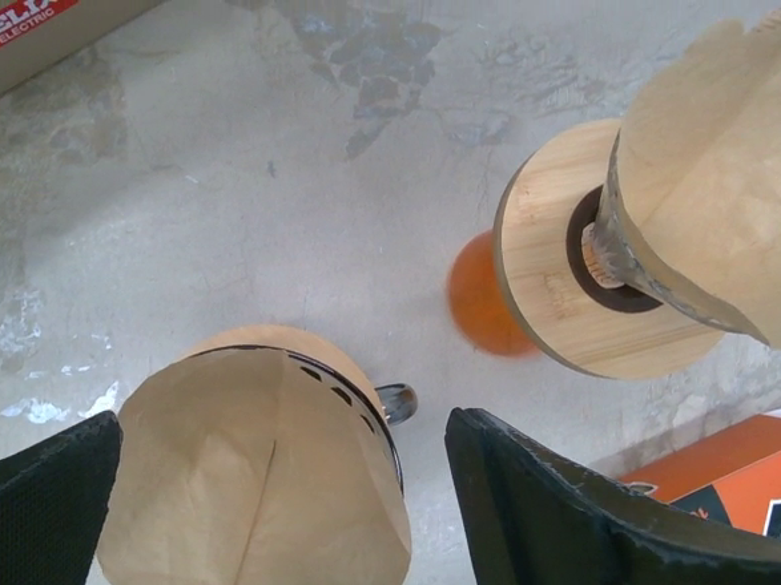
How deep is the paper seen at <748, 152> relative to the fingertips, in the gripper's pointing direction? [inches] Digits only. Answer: 2.9
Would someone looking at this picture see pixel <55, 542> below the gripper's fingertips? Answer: yes
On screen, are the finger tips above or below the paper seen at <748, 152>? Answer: below
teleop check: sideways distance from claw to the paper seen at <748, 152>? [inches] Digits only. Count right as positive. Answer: +5.5
